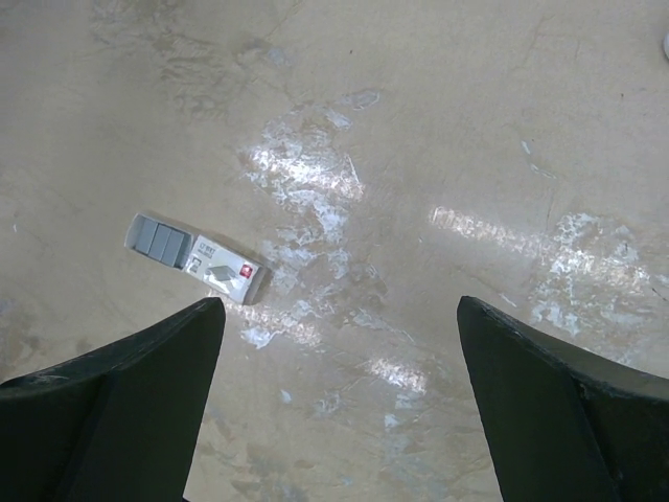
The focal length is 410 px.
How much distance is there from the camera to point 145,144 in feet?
1.111

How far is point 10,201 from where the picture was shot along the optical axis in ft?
1.225

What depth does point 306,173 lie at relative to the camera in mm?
301

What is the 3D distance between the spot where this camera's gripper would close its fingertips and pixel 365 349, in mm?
144

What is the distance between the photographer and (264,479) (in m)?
0.299

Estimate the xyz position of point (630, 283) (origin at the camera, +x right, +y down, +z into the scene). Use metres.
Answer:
(0.174, 0.016, 0.245)

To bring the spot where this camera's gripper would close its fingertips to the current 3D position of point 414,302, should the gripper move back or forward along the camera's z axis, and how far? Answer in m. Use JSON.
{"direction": "forward", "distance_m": 0.128}

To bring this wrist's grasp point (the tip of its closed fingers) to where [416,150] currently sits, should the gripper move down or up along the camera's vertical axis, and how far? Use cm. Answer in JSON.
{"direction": "up", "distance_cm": 9.1}

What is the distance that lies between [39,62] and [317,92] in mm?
275

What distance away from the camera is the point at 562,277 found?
0.255m

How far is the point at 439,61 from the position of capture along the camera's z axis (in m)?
0.280

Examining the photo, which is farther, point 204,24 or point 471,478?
point 204,24

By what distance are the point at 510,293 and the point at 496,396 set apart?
0.164 metres

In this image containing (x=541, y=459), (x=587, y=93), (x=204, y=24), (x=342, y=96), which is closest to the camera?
(x=541, y=459)

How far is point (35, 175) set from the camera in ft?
1.206

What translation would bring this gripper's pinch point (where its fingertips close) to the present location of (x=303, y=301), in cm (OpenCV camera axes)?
(-2.7, 1.4, 14.8)

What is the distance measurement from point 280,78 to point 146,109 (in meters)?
0.121

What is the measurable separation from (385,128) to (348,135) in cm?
2.7

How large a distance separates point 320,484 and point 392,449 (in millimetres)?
59

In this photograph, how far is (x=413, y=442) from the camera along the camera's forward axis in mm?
273

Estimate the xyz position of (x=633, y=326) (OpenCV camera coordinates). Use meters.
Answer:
(0.175, 0.042, 0.244)

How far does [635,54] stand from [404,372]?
0.247m

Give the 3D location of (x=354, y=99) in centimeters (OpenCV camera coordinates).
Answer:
(0.9, -11.3, 29.5)

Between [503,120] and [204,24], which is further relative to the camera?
[204,24]

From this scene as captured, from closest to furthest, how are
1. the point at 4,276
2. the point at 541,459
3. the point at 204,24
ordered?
1. the point at 541,459
2. the point at 204,24
3. the point at 4,276

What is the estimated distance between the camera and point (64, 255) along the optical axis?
35.5 cm

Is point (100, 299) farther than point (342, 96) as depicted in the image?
Yes
